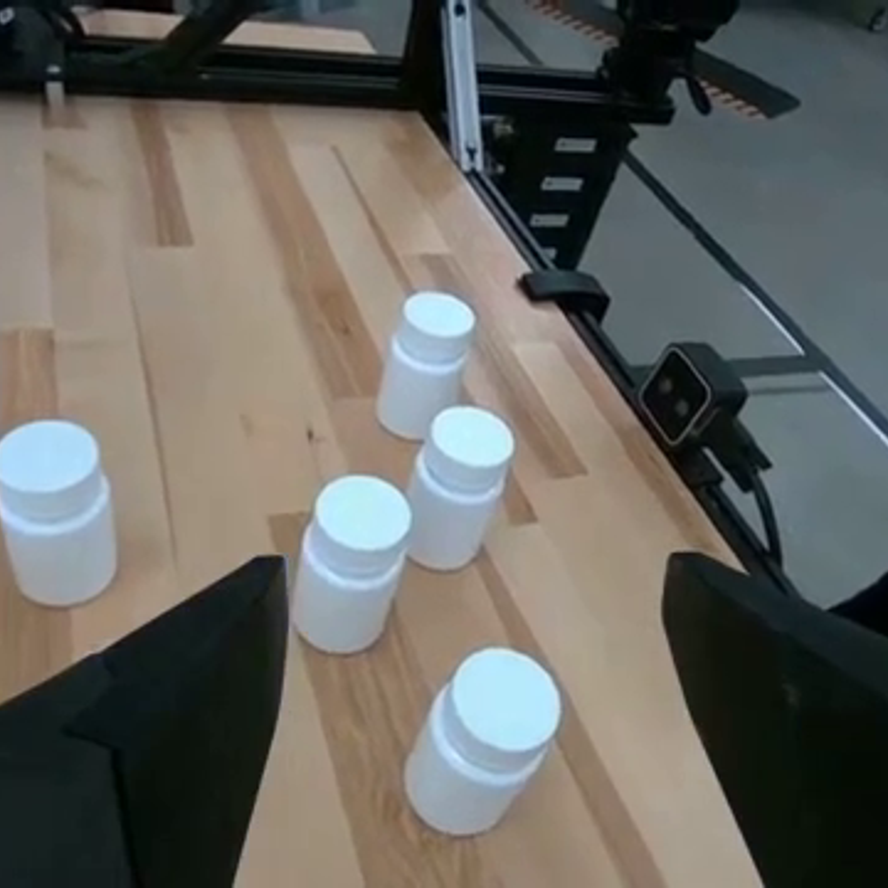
Answer right or left: where is the bottle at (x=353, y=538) relative to the cap at (x=501, y=701) in the photo?
Left
On screen, must the bottle move down or up to reach the cap at (x=501, y=701)?
Down
